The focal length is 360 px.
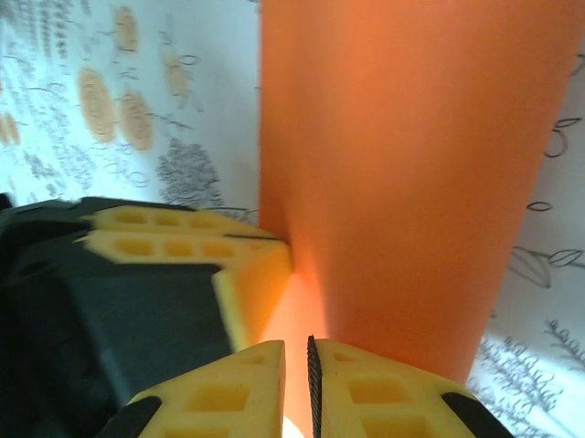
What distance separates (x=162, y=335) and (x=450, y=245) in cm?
7.7

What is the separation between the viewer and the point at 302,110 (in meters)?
0.107

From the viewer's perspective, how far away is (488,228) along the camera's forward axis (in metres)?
0.083

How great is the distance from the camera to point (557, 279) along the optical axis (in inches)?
3.09

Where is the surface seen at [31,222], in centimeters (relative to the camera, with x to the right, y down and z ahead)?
(-7.3, 0.1, 9.8)

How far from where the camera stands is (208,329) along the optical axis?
0.097 metres

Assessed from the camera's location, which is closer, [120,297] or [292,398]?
[120,297]

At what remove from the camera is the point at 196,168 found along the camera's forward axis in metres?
0.151

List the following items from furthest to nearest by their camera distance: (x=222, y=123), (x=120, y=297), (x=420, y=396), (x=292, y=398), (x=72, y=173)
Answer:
(x=72, y=173), (x=292, y=398), (x=222, y=123), (x=120, y=297), (x=420, y=396)

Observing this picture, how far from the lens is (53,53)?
20.7 centimetres

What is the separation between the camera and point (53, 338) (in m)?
0.086

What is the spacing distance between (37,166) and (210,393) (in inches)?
12.27

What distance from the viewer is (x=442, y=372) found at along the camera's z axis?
0.337ft

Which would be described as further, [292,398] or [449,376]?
[292,398]

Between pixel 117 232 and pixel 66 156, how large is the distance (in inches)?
7.11

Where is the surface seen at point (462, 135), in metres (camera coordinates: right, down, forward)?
(0.038, -0.019, 0.081)

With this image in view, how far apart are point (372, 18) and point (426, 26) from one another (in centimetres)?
1.4
